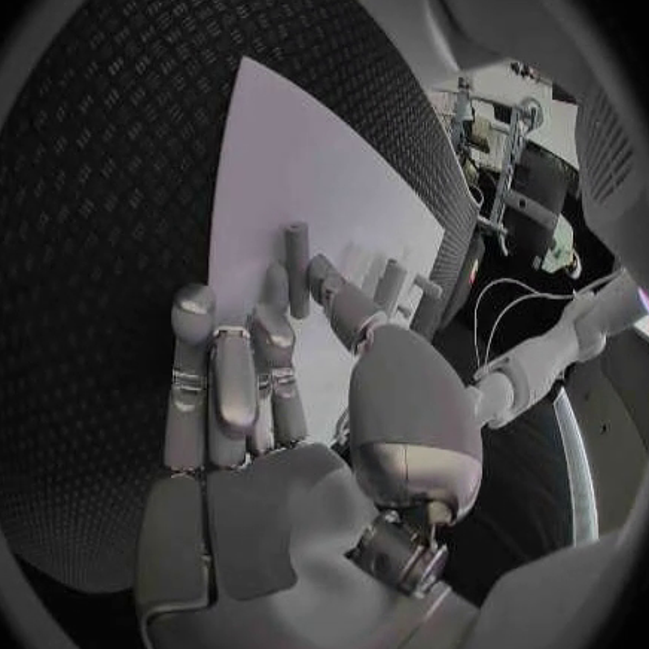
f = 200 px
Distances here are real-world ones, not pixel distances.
What's the straight distance from the spot at (282, 134) over to the spot at (265, 148)? Tell me briefly.
=> Straight line: 1.1 cm.
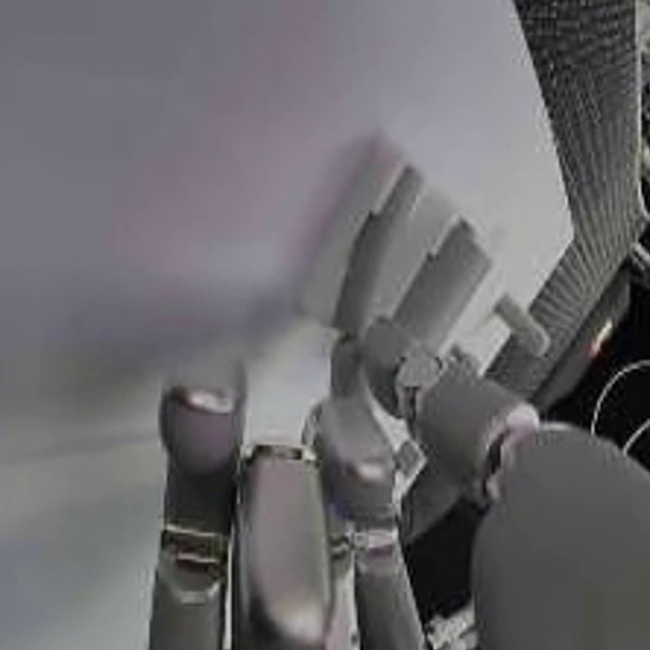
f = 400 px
What's the straight distance from the spot at (232, 57) over to the spot at (414, 121)? Tell me briefly.
=> Straight line: 6.6 cm.
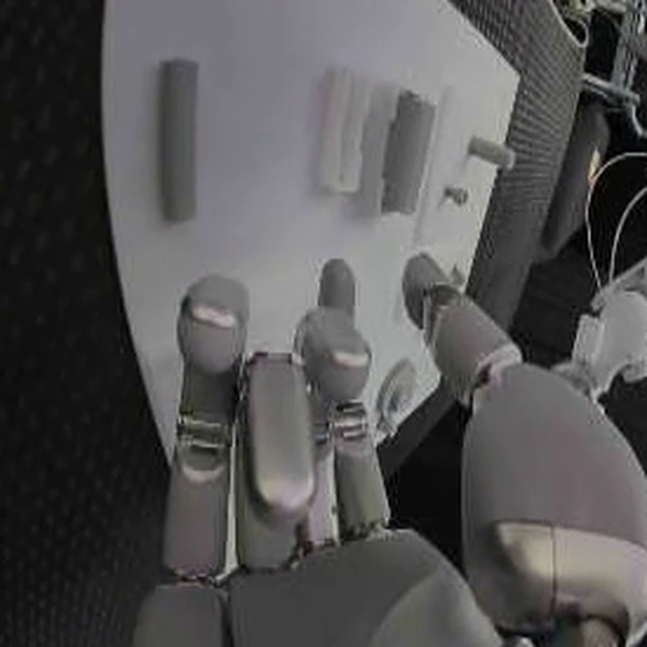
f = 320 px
What's the straight distance from the spot at (419, 34) over to the spot at (478, 229)? Tell me briefly.
=> Straight line: 23.1 cm.
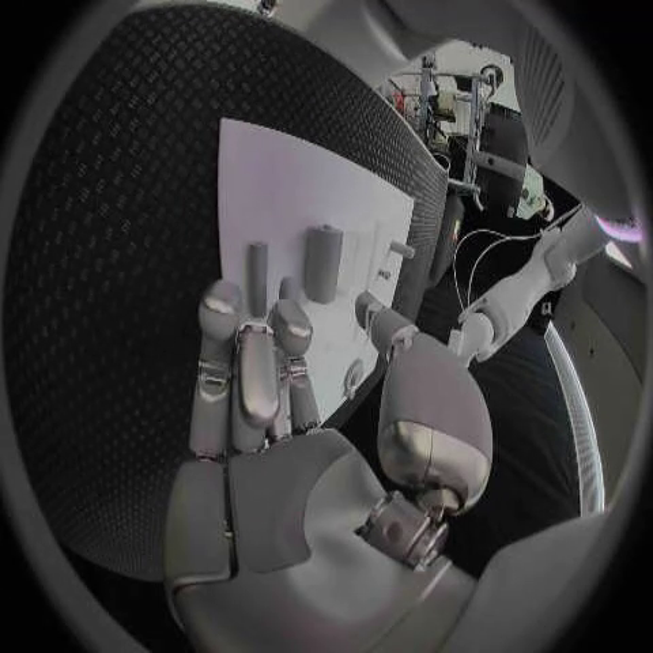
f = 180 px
What's the straight distance from the spot at (354, 346) over to the spot at (392, 140)? Tell me briefly.
=> Straight line: 29.0 cm.
